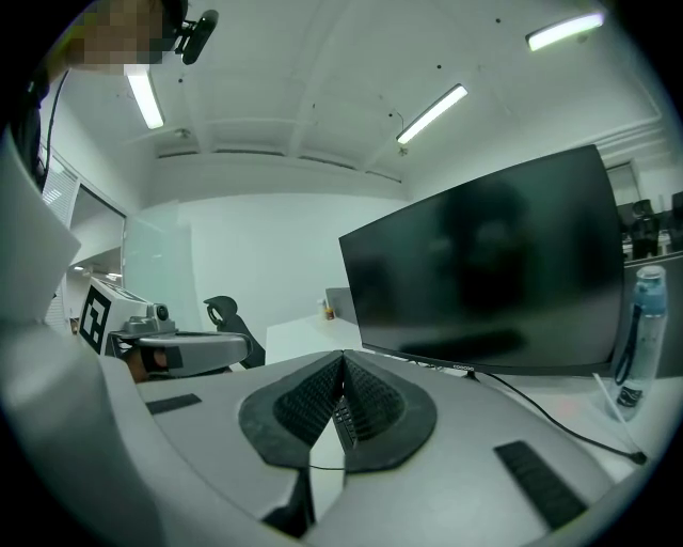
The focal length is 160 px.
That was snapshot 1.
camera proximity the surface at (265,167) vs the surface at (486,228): the surface at (486,228)
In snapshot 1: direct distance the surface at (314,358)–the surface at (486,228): 30.6 cm
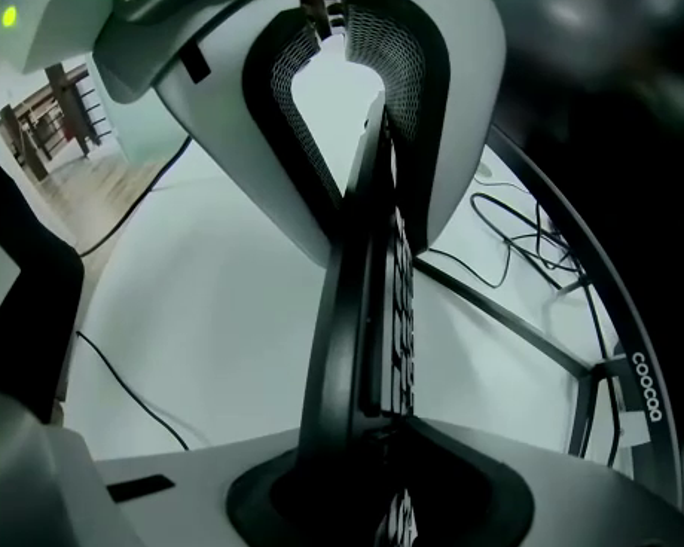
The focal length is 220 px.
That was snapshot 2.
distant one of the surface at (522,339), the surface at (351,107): the surface at (351,107)
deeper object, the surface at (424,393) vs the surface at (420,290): the surface at (420,290)
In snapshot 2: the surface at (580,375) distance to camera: 12.5 cm
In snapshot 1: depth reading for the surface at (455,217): 24.5 cm
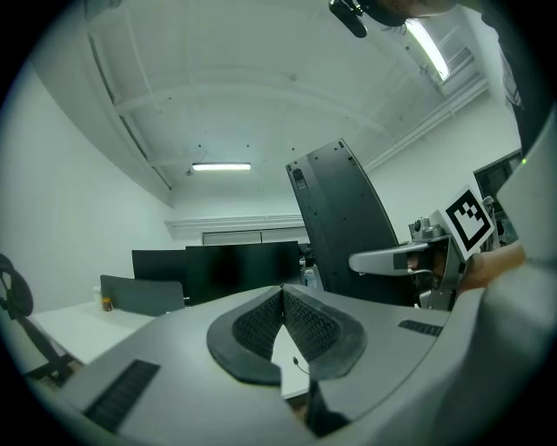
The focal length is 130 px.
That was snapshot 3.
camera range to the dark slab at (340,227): 18.7 cm
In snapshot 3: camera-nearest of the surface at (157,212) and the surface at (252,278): the surface at (252,278)
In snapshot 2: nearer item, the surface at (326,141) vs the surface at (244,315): the surface at (244,315)
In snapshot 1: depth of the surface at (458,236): 24.7 cm
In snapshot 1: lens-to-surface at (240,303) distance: 185.0 cm
